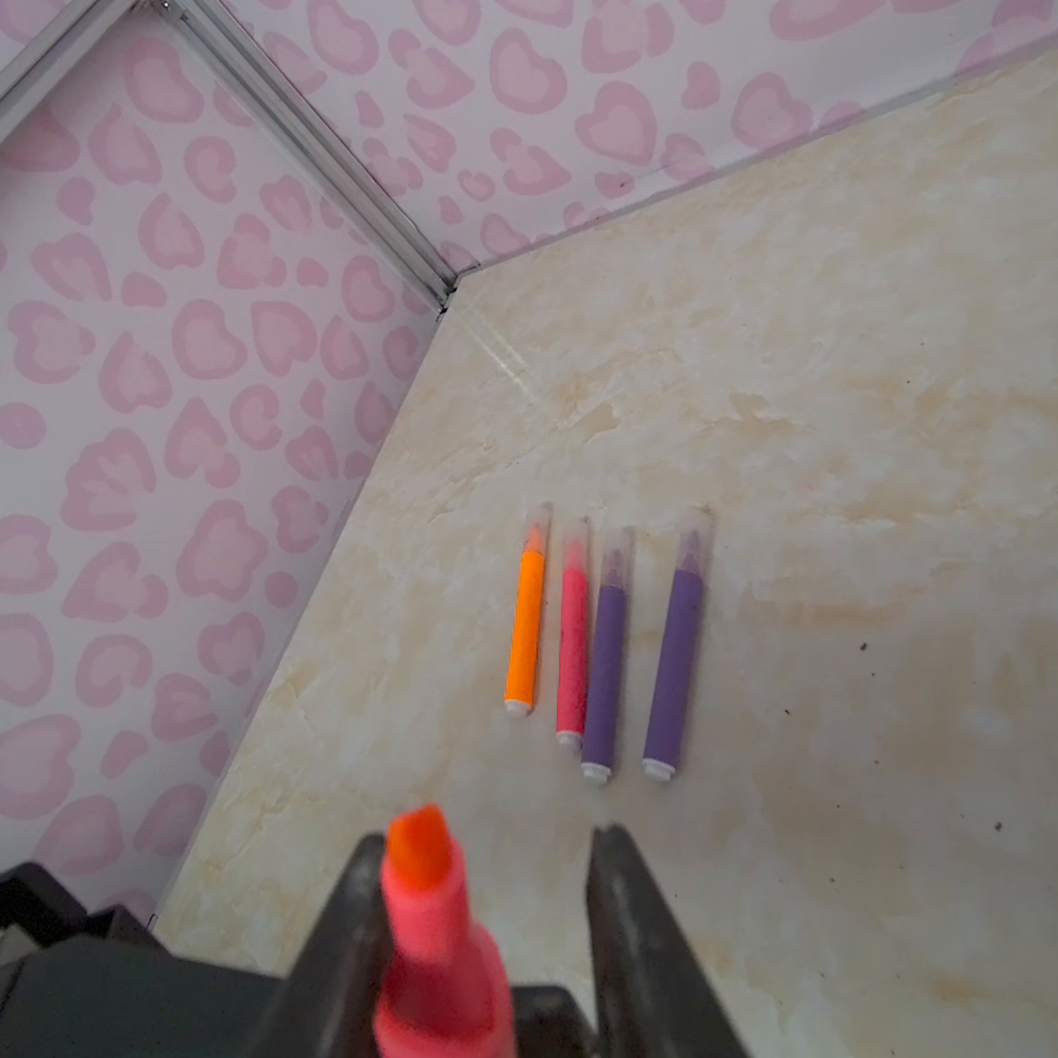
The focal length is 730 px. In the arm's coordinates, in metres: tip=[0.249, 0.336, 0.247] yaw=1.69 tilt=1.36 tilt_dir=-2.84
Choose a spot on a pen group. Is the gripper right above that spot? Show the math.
Pen group: pixel (593, 658)
Going straight down, the gripper lands at: (481, 871)
Offset right in the image ≈ -0.109 m (as if seen from straight overhead; perspective puts the point's pixel right of the landing spot)
Offset up in the image ≈ 0.184 m
Image right, in the arm's axes = (cos(yaw), sin(yaw)) = (cos(1.69), sin(1.69)) = (-0.119, 0.993)
Image up, in the arm's axes = (-sin(yaw), cos(yaw)) = (-0.993, -0.119)
Move = offset right × image right + offset up × image up = -0.109 × (-0.119, 0.993) + 0.184 × (-0.993, -0.119) = (-0.170, -0.130) m
Goal = tip + move = (0.249, 0.336) + (-0.170, -0.130) = (0.079, 0.206) m
Length of the move = √((-0.170)² + (-0.130)²) = 0.214 m
Lined up (within 0.02 m)? 0.214 ≥ 0.02, so no
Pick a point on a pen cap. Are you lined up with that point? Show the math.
Pen cap: pixel (693, 531)
Going straight down, the gripper lands at: (481, 871)
Offset right in the image ≈ -0.038 m (as if seen from straight overhead; perspective puts the point's pixel right of the landing spot)
Offset up in the image ≈ 0.231 m
Image right, in the arm's axes = (cos(yaw), sin(yaw)) = (cos(1.69), sin(1.69)) = (-0.119, 0.993)
Image up, in the arm's axes = (-sin(yaw), cos(yaw)) = (-0.993, -0.119)
Move = offset right × image right + offset up × image up = -0.038 × (-0.119, 0.993) + 0.231 × (-0.993, -0.119) = (-0.225, -0.065) m
Goal = tip + move = (0.249, 0.336) + (-0.225, -0.065) = (0.024, 0.271) m
Length of the move = √((-0.225)² + (-0.065)²) = 0.234 m
Lined up (within 0.02 m)? 0.234 ≥ 0.02, so no
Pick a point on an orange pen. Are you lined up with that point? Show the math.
Orange pen: pixel (520, 693)
Going straight down, the gripper lands at: (481, 871)
Offset right in the image ≈ -0.158 m (as if seen from straight overhead; perspective puts the point's pixel right of the landing spot)
Offset up in the image ≈ 0.183 m
Image right, in the arm's axes = (cos(yaw), sin(yaw)) = (cos(1.69), sin(1.69)) = (-0.119, 0.993)
Image up, in the arm's axes = (-sin(yaw), cos(yaw)) = (-0.993, -0.119)
Move = offset right × image right + offset up × image up = -0.158 × (-0.119, 0.993) + 0.183 × (-0.993, -0.119) = (-0.163, -0.179) m
Goal = tip + move = (0.249, 0.336) + (-0.163, -0.179) = (0.086, 0.157) m
Length of the move = √((-0.163)² + (-0.179)²) = 0.242 m
Lined up (within 0.02 m)? 0.242 ≥ 0.02, so no
